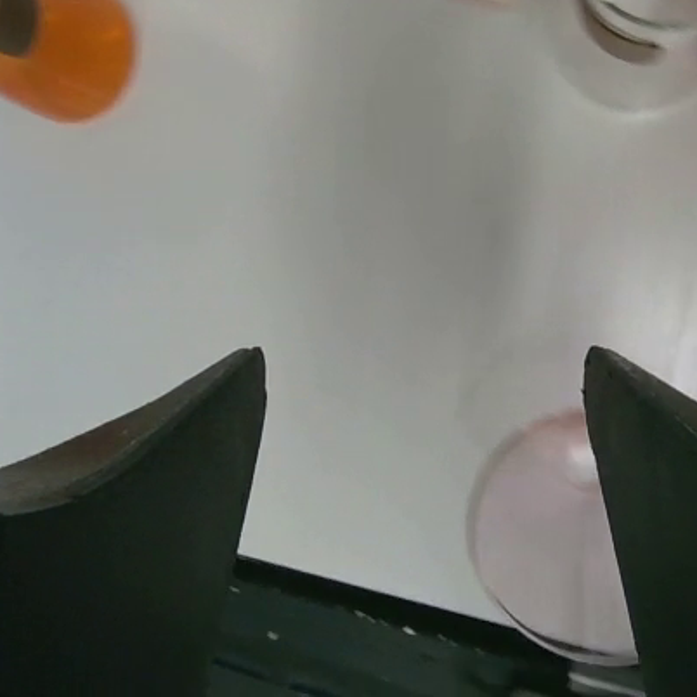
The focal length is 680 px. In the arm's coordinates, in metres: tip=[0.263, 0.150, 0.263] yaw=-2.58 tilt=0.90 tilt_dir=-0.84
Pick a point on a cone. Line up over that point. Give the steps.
Cone: pixel (559, 531)
Going straight down, the gripper lands at: (511, 302)
Offset right in the image ≈ 0.028 m
Offset up in the image ≈ -0.136 m
Image right, in the arm's axes = (cos(yaw), sin(yaw)) = (cos(-2.58), sin(-2.58)) = (-0.846, -0.533)
Image up, in the arm's axes = (-sin(yaw), cos(yaw)) = (0.533, -0.846)
Move = offset right · image right + offset up · image up = 0.028 · (-0.846, -0.533) + (-0.136) · (0.533, -0.846) = (-0.096, 0.100) m
Goal = tip + move = (0.263, 0.150) + (-0.096, 0.100) = (0.167, 0.250) m
Length of the move = √((-0.096)² + 0.100²) = 0.139 m
Lined up before moving (within 0.02 m)? 0.139 ≥ 0.02, so no
